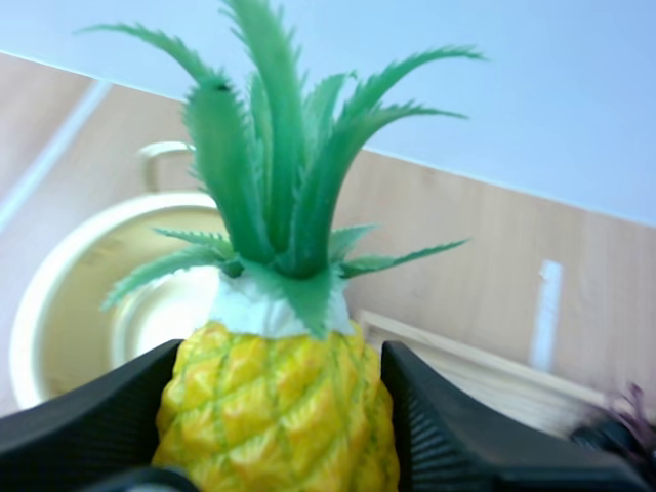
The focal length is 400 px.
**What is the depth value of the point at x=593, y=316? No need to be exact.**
29 cm

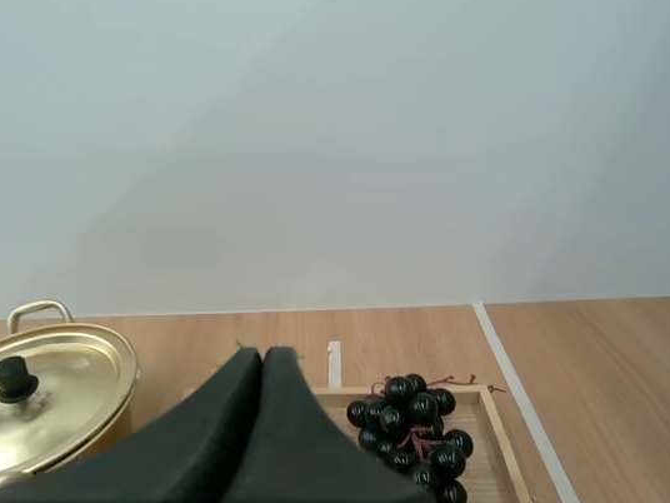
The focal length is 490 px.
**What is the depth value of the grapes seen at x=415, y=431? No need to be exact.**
35 cm

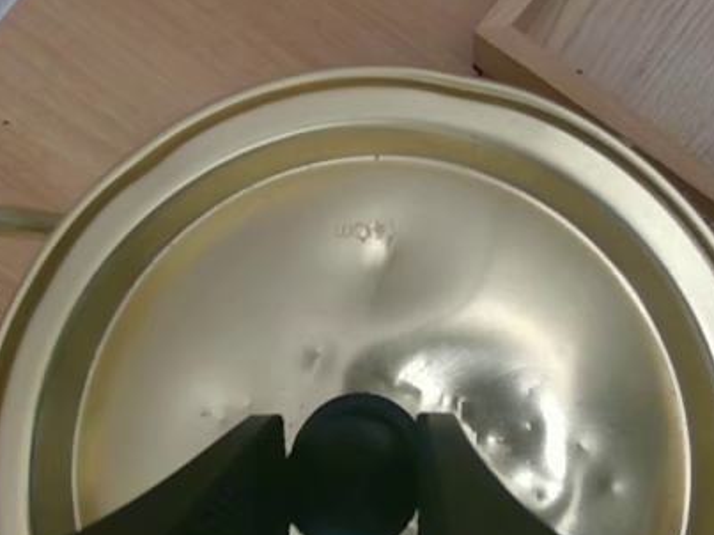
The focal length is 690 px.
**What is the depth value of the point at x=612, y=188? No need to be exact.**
14 cm

